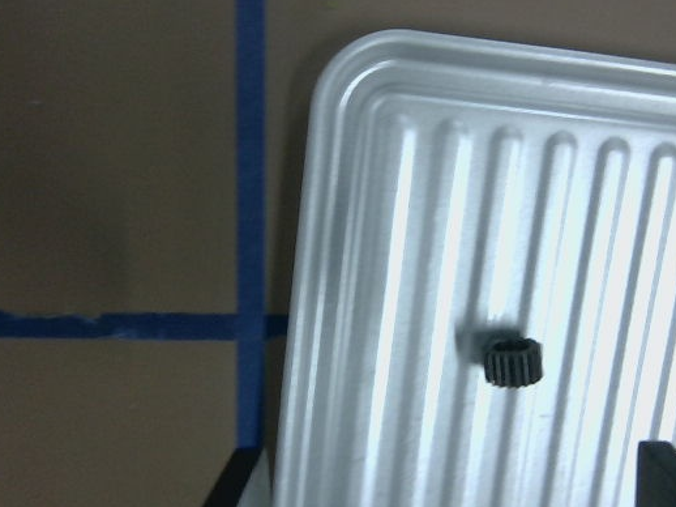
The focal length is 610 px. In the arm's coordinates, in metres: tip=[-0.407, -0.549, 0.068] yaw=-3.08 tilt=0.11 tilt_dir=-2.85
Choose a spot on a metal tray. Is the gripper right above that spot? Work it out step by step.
Metal tray: at (607, 209)
Where the gripper would land: (414, 372)
Gap right in the image ≈ 0.076 m
Gap up in the image ≈ 0.061 m
Image right, in the arm's axes = (cos(yaw), sin(yaw)) = (cos(-3.08), sin(-3.08)) = (-0.998, -0.062)
Image up, in the arm's axes = (-sin(yaw), cos(yaw)) = (0.062, -0.998)
Move = gap right · image right + gap up · image up = 0.076 · (-0.998, -0.062) + 0.061 · (0.062, -0.998) = (-0.072, -0.066) m
Goal = tip + move = (-0.407, -0.549) + (-0.072, -0.066) = (-0.479, -0.615) m
Length of the move = √((-0.072)² + (-0.066)²) = 0.098 m
Lined up (within 0.02 m)? 0.098 ≥ 0.02, so no
